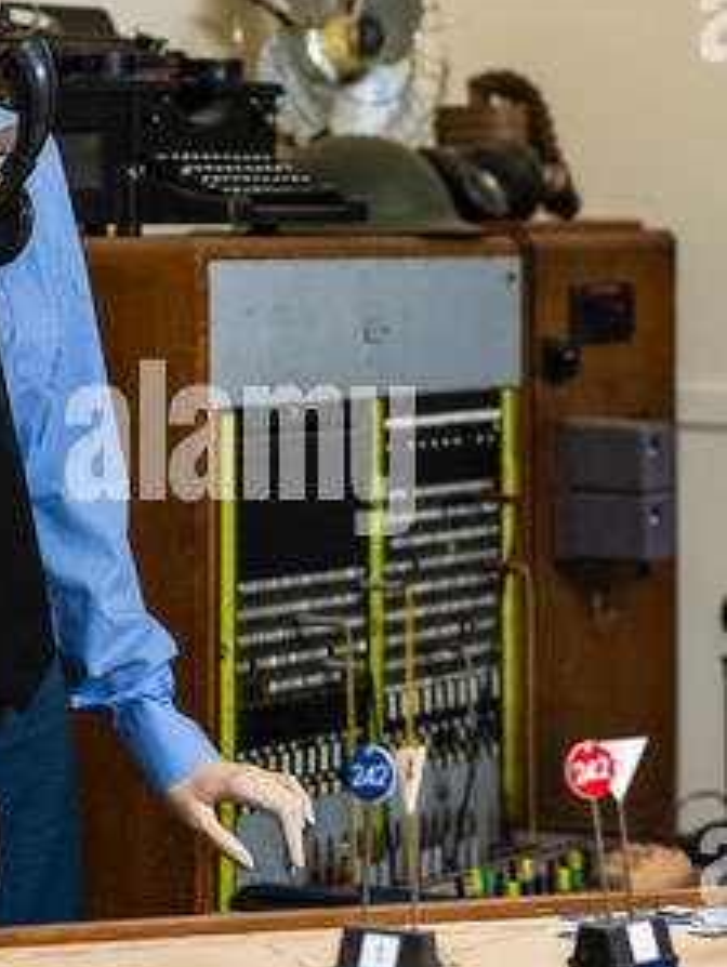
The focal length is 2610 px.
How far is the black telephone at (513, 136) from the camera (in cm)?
453.1
